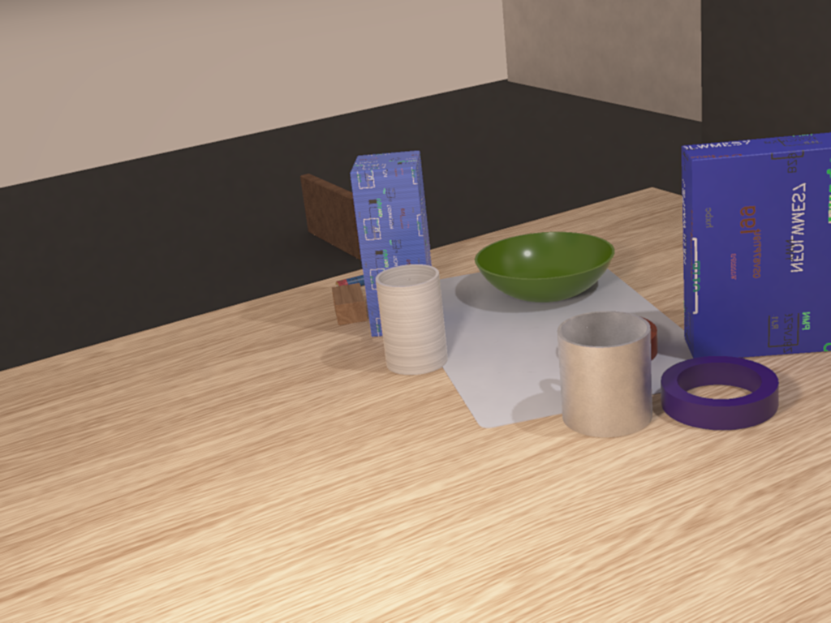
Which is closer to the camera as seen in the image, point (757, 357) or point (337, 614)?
point (337, 614)

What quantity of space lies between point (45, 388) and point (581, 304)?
615mm

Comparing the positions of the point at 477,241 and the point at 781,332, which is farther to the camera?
the point at 477,241

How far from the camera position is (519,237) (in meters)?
1.395

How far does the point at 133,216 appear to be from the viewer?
14.901 feet

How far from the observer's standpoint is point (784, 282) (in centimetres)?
108.2

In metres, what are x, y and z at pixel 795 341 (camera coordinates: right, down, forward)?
(0.380, 0.030, 1.105)

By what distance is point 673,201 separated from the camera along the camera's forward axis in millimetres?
1617

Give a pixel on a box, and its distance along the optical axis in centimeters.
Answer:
[389, 218], 120.8 centimeters

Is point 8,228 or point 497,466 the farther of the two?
point 8,228

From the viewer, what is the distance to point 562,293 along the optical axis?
1.269 metres

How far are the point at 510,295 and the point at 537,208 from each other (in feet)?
9.189

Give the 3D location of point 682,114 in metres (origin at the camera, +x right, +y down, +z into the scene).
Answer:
(1.237, -0.913, 5.126)

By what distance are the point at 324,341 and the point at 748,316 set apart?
1.541 ft

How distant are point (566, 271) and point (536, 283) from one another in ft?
0.432

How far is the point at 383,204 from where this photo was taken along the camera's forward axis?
1.202 m

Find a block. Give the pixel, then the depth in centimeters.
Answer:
(349,304), 130.1 centimeters

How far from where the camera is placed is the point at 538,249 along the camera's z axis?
1.395 m

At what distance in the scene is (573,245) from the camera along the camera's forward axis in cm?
138.2
